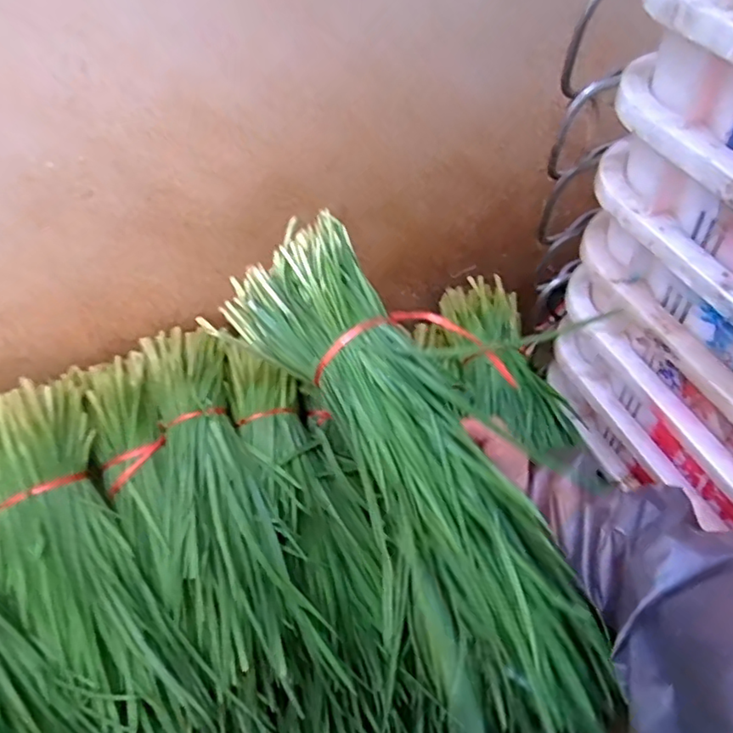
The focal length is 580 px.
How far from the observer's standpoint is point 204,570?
68.0 cm

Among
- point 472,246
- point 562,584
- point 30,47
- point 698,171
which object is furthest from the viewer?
point 472,246

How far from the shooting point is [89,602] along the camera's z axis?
67.9 centimetres

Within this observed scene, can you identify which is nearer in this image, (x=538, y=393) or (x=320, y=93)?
(x=320, y=93)

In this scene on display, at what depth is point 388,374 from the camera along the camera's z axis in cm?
51.1

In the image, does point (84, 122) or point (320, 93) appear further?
point (320, 93)

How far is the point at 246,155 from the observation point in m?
0.664

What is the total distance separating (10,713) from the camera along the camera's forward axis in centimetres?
65.7

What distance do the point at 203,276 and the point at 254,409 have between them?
0.185 m

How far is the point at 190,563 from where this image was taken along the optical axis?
683 millimetres

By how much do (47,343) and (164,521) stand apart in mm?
269

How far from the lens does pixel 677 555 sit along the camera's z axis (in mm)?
412

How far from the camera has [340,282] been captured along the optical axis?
1.784 ft

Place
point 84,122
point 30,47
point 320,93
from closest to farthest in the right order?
point 30,47 → point 84,122 → point 320,93

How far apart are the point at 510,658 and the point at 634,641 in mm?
101

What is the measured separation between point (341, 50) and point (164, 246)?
30.3 cm

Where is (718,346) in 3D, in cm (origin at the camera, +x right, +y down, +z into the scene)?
(29.9, -1.7, 47.3)

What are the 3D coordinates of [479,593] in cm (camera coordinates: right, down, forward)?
(9.2, 18.2, 46.5)

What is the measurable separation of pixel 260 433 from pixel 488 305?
0.371 metres

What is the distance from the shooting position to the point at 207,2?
0.537 meters

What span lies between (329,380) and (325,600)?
0.318m

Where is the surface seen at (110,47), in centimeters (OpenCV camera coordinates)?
(-22.9, -28.8, 53.6)

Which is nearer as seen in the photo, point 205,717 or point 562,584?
point 562,584
